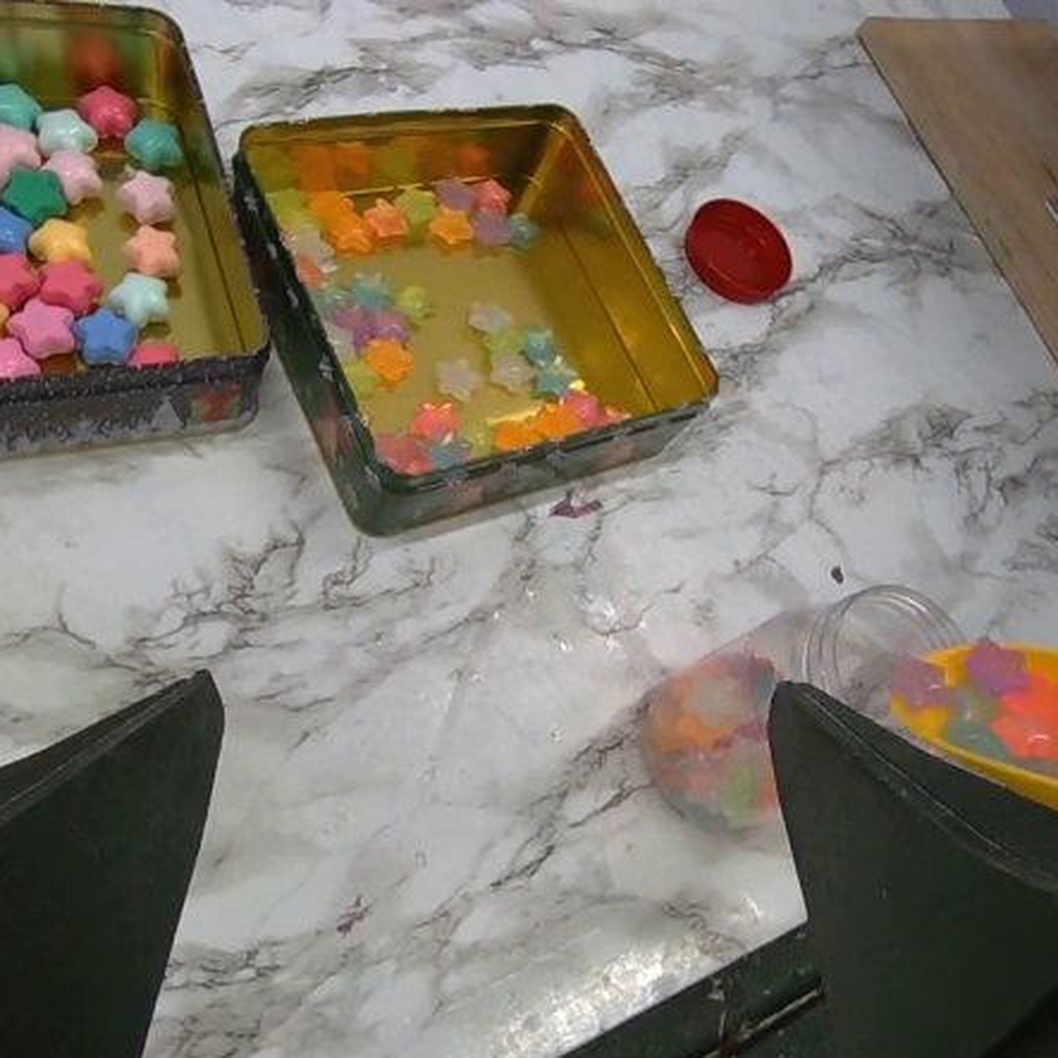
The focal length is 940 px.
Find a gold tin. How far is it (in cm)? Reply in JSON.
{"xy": [588, 285], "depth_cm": 47.5}
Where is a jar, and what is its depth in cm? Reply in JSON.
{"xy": [705, 717], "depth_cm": 36.4}
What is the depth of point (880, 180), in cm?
61.9
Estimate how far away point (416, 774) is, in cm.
36.6
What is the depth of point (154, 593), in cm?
35.3
